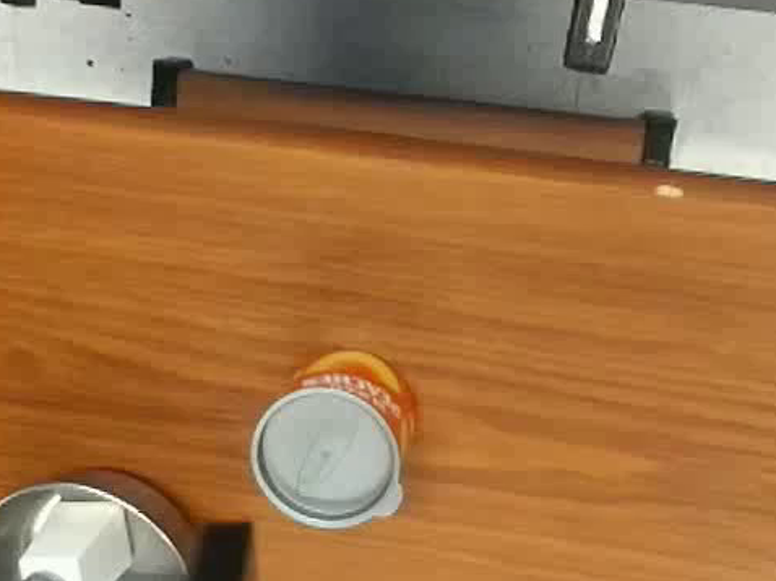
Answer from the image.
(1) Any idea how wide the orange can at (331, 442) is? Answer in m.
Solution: approximately 0.065 m
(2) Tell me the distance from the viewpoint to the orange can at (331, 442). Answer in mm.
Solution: approximately 517 mm
